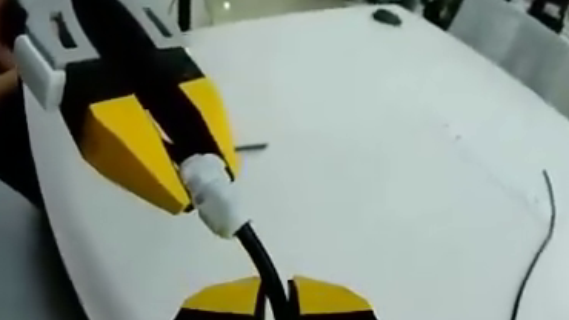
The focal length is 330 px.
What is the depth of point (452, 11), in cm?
209.9
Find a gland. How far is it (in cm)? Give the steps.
Position in the image: (206, 191)
Opposite edges: (193, 154), (234, 236)
Size in the image = √((234 - 193)² + (236 - 154)²) = 92 px
Actual size ≈ 3.3 cm
Distance = focal length · actual size / size in the image = 330 · 3.3 / 92 = 11.8 cm
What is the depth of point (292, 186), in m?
0.378
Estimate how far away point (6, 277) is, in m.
0.199
